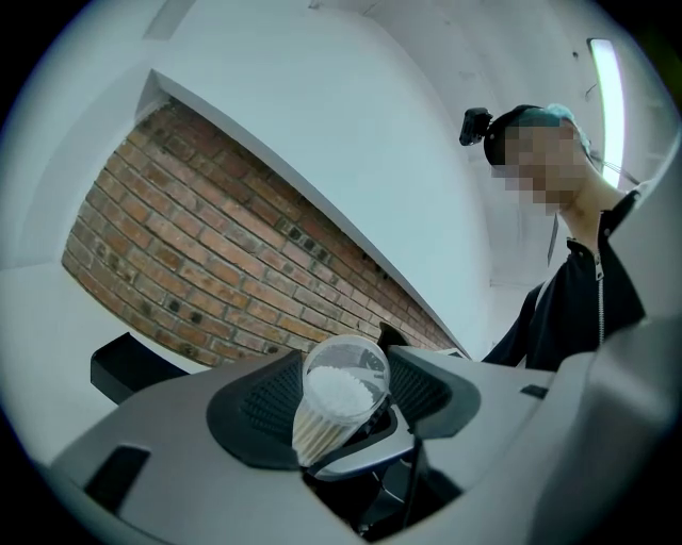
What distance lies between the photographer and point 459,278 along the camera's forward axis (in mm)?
1139

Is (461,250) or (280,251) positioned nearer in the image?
(280,251)

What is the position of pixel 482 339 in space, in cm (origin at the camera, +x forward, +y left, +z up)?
(204.9, -230.6, -114.5)

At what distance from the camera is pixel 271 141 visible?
1.109 feet

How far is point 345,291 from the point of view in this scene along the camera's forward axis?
708mm

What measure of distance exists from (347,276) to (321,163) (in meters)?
0.454

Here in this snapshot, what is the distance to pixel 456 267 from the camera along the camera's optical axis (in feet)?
3.515

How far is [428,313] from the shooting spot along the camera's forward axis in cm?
103.6

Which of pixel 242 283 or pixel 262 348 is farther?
pixel 262 348

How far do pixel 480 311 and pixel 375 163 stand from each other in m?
2.303

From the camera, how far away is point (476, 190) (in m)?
1.349

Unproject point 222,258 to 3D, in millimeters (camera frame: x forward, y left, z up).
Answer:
(430, 372, 37)

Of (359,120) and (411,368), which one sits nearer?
(411,368)

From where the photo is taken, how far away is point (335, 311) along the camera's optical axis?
0.685 metres

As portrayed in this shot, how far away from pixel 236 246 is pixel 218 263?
0.247ft

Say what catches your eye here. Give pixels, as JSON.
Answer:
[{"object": "ceiling strip", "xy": [605, 85]}]

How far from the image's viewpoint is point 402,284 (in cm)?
81.2

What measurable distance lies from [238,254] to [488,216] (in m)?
2.414
